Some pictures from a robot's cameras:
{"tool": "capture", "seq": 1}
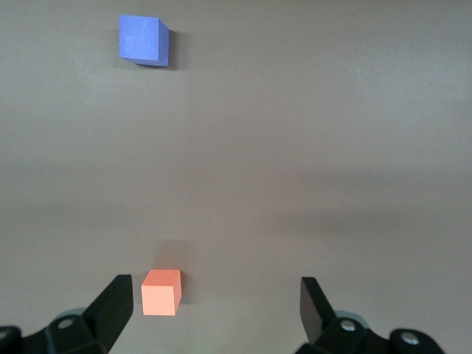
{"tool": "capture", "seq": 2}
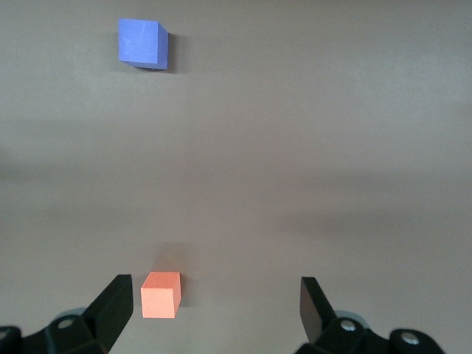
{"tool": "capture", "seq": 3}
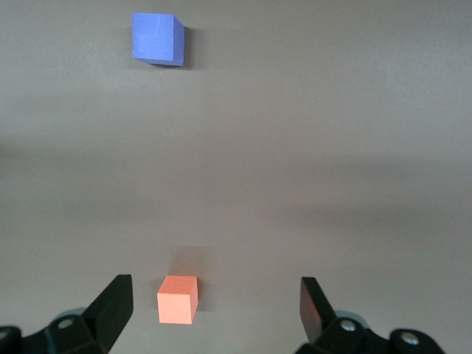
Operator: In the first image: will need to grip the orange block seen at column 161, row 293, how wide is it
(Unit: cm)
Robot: 7.8cm
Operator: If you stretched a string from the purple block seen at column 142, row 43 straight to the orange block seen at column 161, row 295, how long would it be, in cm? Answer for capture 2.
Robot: 43.4cm
